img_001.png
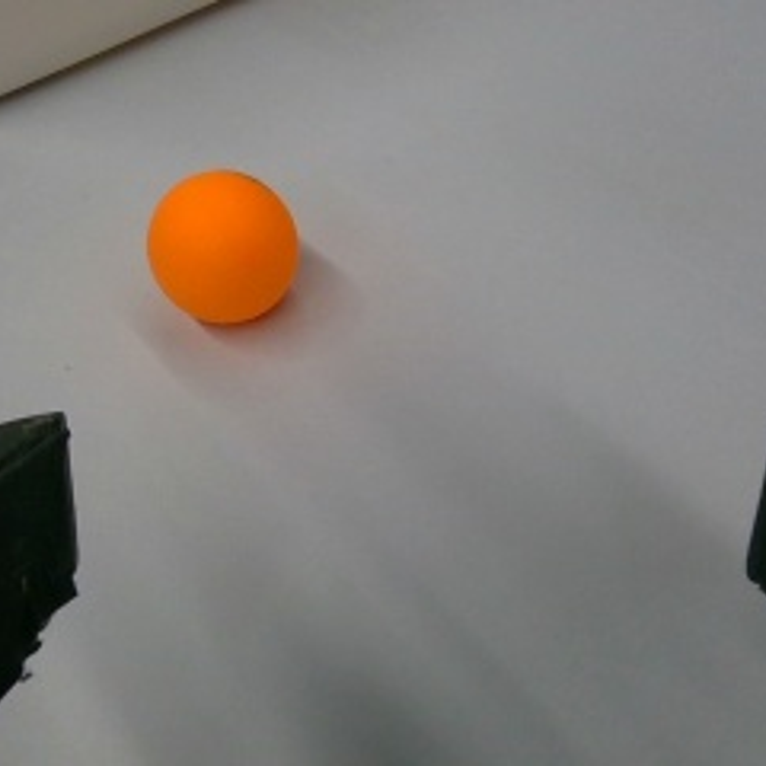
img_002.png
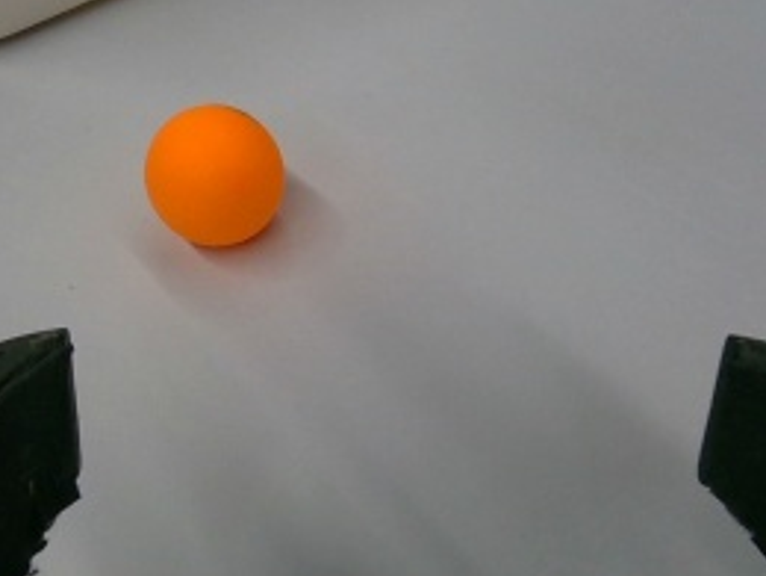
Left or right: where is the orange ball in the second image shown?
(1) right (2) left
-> (2)
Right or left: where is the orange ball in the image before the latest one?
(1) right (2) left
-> (2)
